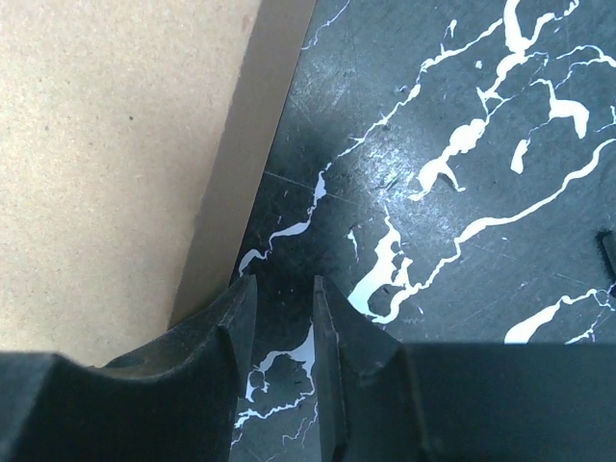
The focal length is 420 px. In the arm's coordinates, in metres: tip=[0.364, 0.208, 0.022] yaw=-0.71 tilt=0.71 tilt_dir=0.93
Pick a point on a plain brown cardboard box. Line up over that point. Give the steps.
Plain brown cardboard box: at (77, 177)
Going straight down, the gripper lands at: (283, 281)
Offset right in the image ≈ -0.069 m
Offset up in the image ≈ 0.039 m
Image right, in the arm's axes = (cos(yaw), sin(yaw)) = (cos(-0.71), sin(-0.71)) = (0.758, -0.652)
Image up, in the arm's axes = (-sin(yaw), cos(yaw)) = (0.652, 0.758)
Move = offset right * image right + offset up * image up = -0.069 * (0.758, -0.652) + 0.039 * (0.652, 0.758) = (-0.027, 0.075) m
New position = tip + move = (0.364, 0.208) + (-0.027, 0.075) = (0.337, 0.283) m
Length of the move = sqrt((-0.027)^2 + 0.075^2) = 0.080 m
Lined up to begin with (within 0.02 m)? 0.080 >= 0.02, so no
